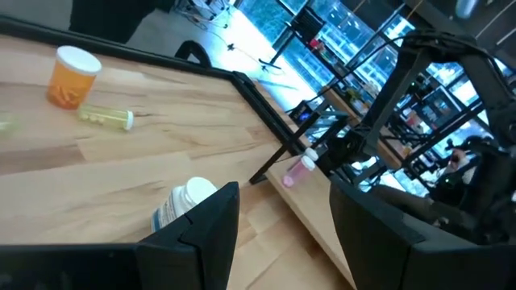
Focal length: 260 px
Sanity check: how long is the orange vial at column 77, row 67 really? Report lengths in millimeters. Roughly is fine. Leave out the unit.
76
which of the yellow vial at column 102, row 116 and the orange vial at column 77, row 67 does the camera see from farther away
yellow vial
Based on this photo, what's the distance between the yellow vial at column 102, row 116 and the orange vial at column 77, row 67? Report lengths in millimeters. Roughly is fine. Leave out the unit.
70
